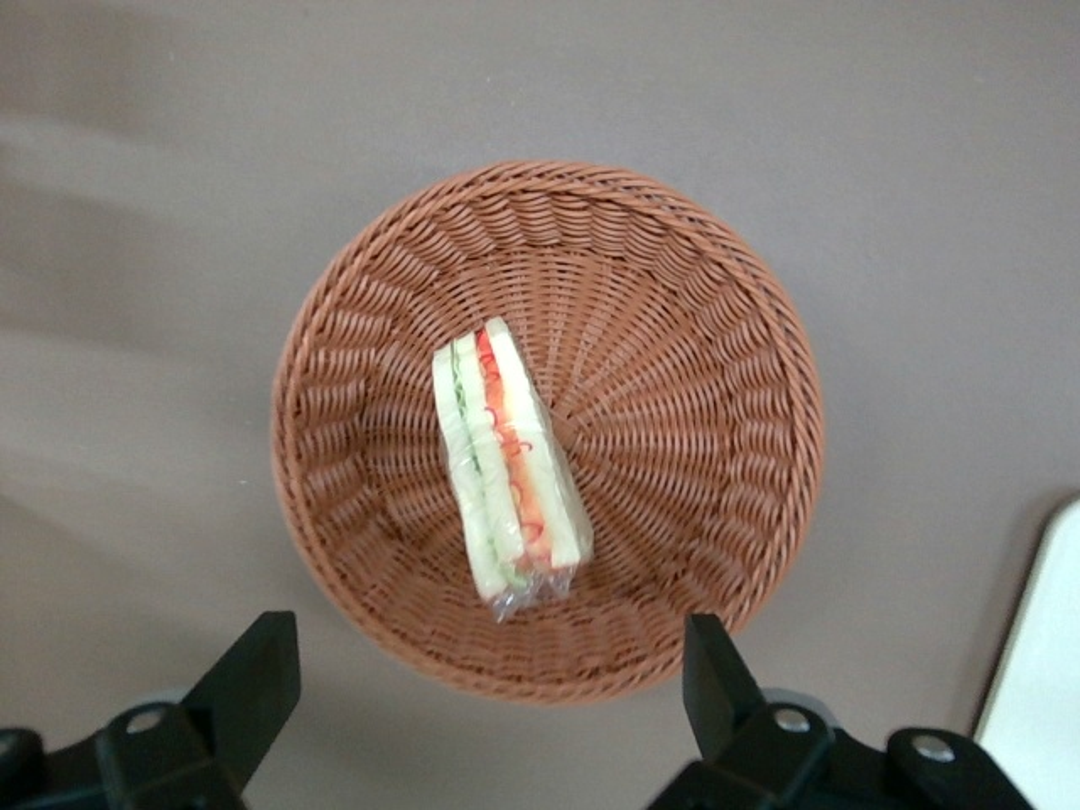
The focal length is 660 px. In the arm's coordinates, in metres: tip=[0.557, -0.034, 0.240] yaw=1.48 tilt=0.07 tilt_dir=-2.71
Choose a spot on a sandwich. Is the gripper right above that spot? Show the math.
Sandwich: pixel (505, 468)
Going straight down, the gripper lands at: (526, 500)
Gap right in the image ≈ -0.010 m
Gap up in the image ≈ 0.013 m
Image right, in the arm's axes = (cos(yaw), sin(yaw)) = (cos(1.48), sin(1.48)) = (0.091, 0.996)
Image up, in the arm's axes = (-sin(yaw), cos(yaw)) = (-0.996, 0.091)
Move = gap right · image right + gap up · image up = -0.010 · (0.091, 0.996) + 0.013 · (-0.996, 0.091) = (-0.014, -0.009) m
Goal = tip + move = (0.557, -0.034) + (-0.014, -0.009) = (0.543, -0.043) m
Length of the move = √((-0.014)² + (-0.009)²) = 0.017 m
Lined up (within 0.02 m)? 0.017 < 0.02, so yes
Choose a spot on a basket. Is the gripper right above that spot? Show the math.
Basket: pixel (709, 424)
Going straight down, the gripper lands at: (526, 500)
Gap right in the image ≈ 0.101 m
Gap up in the image ≈ 0.021 m
Image right, in the arm's axes = (cos(yaw), sin(yaw)) = (cos(1.48), sin(1.48)) = (0.091, 0.996)
Image up, in the arm's axes = (-sin(yaw), cos(yaw)) = (-0.996, 0.091)
Move = gap right · image right + gap up · image up = 0.101 · (0.091, 0.996) + 0.021 · (-0.996, 0.091) = (-0.012, 0.103) m
Goal = tip + move = (0.557, -0.034) + (-0.012, 0.103) = (0.545, 0.069) m
Length of the move = √((-0.012)² + 0.103²) = 0.104 m
Lined up (within 0.02 m)? 0.104 ≥ 0.02, so no
